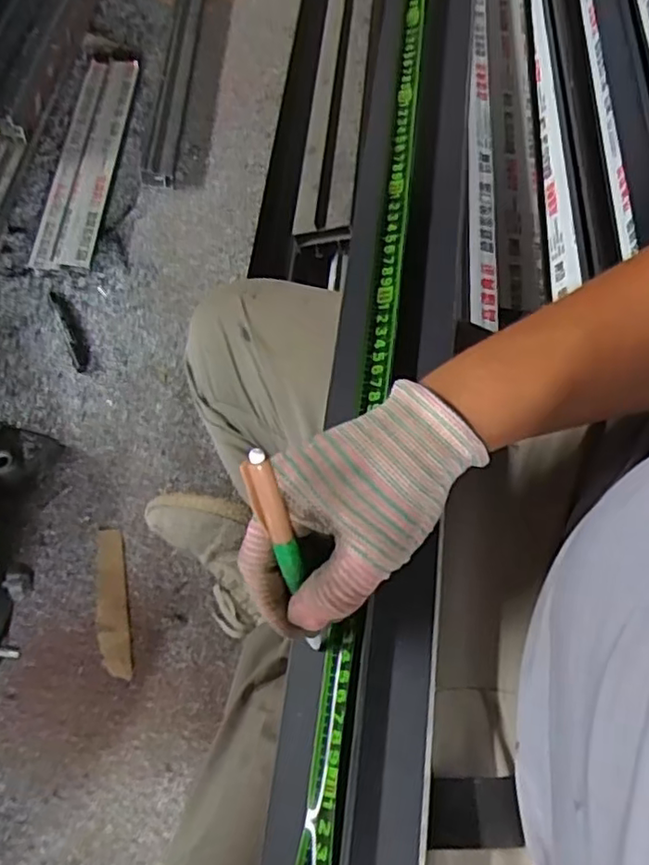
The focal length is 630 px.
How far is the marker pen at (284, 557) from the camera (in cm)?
31.0
